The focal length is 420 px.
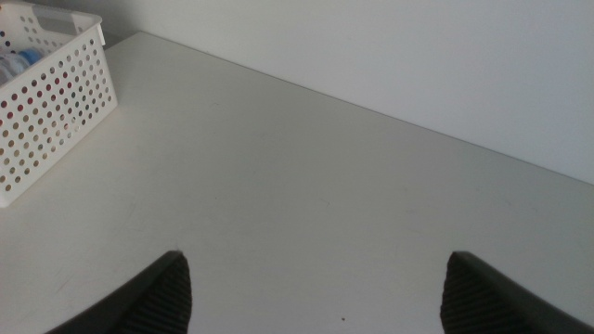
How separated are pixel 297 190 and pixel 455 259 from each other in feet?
1.478

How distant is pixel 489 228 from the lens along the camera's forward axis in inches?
20.26

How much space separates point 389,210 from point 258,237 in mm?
170

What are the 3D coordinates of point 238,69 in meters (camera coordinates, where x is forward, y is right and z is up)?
(0.769, -0.106, 0.177)

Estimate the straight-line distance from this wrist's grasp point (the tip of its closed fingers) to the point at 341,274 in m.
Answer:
0.366

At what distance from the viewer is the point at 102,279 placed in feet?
1.530

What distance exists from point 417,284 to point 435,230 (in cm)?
8.2

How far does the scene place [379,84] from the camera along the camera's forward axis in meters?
0.650

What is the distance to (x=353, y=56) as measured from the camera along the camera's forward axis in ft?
2.102

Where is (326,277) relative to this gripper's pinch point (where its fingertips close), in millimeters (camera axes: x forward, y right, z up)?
(349, 26, -93)

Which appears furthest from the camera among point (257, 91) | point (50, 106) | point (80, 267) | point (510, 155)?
point (257, 91)

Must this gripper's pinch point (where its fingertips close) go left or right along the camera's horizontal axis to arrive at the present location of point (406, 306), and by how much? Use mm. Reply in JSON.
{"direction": "right", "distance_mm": 108}

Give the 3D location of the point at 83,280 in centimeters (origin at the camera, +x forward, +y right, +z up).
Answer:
(46.6, -23.5, -12.7)

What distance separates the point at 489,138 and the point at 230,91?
41.7 cm

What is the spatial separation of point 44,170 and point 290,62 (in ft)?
1.325

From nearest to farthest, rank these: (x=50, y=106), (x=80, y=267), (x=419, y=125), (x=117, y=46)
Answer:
(x=80, y=267)
(x=50, y=106)
(x=419, y=125)
(x=117, y=46)

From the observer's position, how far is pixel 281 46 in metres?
0.702

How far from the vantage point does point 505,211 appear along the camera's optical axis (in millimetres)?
535

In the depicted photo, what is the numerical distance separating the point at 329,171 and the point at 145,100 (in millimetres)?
340

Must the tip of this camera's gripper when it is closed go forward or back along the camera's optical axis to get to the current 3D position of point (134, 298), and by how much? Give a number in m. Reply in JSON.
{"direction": "back", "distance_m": 0.031}

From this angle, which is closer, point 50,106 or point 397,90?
point 50,106

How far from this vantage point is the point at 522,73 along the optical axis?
0.531m

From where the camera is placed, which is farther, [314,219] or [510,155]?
[510,155]

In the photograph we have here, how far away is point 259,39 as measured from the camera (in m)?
0.717

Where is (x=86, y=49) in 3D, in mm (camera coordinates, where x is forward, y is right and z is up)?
(580, -289, 160)

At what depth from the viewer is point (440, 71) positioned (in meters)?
0.585

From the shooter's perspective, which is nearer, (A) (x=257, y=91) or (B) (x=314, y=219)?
(B) (x=314, y=219)
